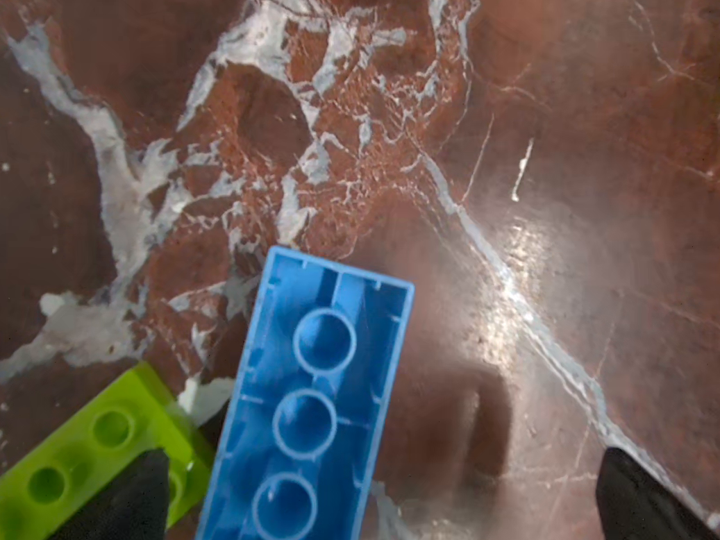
> Which arrow key, right or left, moves a cursor on this image from the lime green lego seen at (132,419) toward the small blue lego seen at (285,503)?
A) right
B) left
A) right
> If y counts upward from the bottom of the image, does max(y of the small blue lego seen at (285,503), y of the lime green lego seen at (132,419)) equal the y of the small blue lego seen at (285,503)?
A) yes
B) no
B) no
> Which would a vertical shutter slit moving right-to-left across the frame expose first, the small blue lego seen at (285,503) or the lime green lego seen at (132,419)?
A) the small blue lego
B) the lime green lego
A) the small blue lego
> Cropping away the lower part of the picture bit by bit, which of the lime green lego seen at (132,419) or the small blue lego seen at (285,503) is the last to remain?
A) the small blue lego
B) the lime green lego
B) the lime green lego
